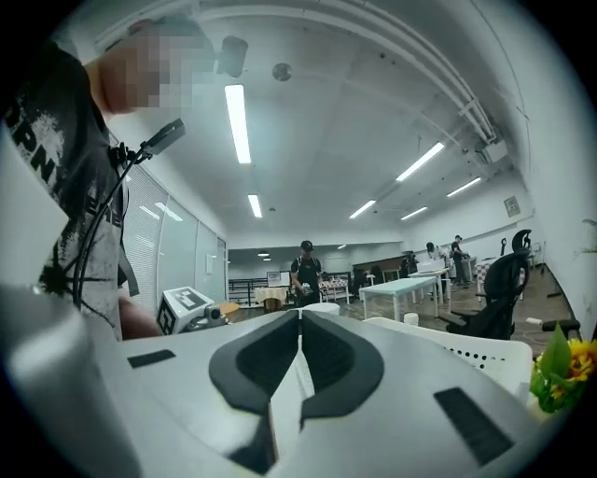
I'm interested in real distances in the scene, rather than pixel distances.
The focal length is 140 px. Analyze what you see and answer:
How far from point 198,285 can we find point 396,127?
17.195 feet

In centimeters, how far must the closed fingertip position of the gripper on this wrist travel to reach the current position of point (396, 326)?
34.2

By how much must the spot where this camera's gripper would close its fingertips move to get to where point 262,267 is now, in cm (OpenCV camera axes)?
(-160.8, 113.3, 589.6)

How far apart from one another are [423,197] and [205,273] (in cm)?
766.5

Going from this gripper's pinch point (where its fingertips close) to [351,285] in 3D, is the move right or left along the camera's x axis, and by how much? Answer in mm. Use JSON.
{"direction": "right", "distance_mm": 1745}

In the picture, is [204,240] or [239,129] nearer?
[239,129]

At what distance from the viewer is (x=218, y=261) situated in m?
3.86

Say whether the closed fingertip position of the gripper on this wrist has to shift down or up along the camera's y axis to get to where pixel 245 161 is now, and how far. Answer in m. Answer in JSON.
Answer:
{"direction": "up", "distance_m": 1.297}

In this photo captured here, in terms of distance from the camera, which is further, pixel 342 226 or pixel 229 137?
pixel 342 226

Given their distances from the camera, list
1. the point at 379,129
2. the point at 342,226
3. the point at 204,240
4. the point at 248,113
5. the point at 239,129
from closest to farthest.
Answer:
the point at 239,129 < the point at 248,113 < the point at 379,129 < the point at 204,240 < the point at 342,226

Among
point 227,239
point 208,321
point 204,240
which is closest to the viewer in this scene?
point 208,321

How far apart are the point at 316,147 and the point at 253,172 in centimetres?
168.7

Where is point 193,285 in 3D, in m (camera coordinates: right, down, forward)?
(-2.106, 0.891, 2.354)

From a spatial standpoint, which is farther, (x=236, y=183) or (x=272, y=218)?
(x=272, y=218)

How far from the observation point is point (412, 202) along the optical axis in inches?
187.97

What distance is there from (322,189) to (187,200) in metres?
3.65

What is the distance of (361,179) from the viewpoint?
12.514ft

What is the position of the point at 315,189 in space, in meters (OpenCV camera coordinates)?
(0.505, -1.602, 4.240)

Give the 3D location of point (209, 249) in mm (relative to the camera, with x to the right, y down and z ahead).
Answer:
(-2297, 239, 3243)

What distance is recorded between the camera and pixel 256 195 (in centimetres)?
298.1

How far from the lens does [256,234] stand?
200.71 inches

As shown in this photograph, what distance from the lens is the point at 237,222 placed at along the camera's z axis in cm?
502.3

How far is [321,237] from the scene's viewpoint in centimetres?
547.5

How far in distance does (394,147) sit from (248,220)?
5057 millimetres

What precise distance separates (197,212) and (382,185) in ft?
17.43

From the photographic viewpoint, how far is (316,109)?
1927 mm

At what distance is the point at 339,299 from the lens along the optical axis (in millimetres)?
4908
